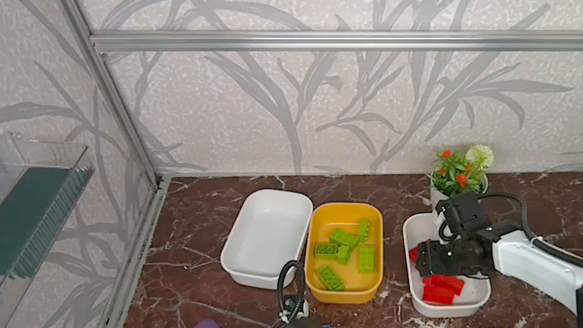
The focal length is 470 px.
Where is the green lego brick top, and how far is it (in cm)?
(349, 239), 108.2 cm
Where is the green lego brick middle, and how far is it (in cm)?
(367, 263), 103.3 cm
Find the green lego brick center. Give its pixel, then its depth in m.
(332, 280), 1.002 m
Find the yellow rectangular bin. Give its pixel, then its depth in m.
(345, 266), 1.048 m
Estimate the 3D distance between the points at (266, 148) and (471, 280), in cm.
60.8
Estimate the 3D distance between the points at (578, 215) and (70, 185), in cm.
108.6
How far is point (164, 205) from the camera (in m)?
1.178
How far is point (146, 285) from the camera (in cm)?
102.5
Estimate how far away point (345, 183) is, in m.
1.222
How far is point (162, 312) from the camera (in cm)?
98.3
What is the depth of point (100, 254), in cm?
103.5
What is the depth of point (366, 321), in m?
0.969
